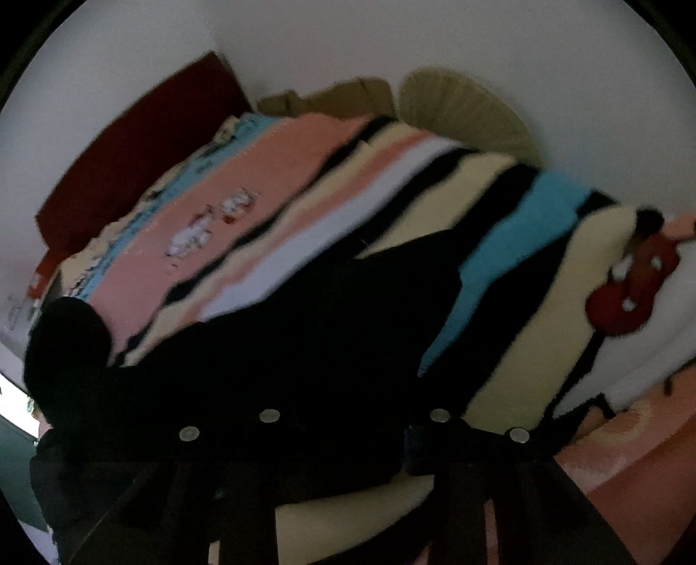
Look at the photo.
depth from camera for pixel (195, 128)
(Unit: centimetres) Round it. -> 100 centimetres.
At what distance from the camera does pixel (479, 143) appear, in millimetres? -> 304 millimetres.
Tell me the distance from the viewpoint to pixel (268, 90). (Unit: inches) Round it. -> 32 inches.
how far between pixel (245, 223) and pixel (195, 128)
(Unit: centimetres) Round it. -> 116 centimetres.
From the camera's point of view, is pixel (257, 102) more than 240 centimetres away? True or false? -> False.
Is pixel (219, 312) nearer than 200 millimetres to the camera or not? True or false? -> False.
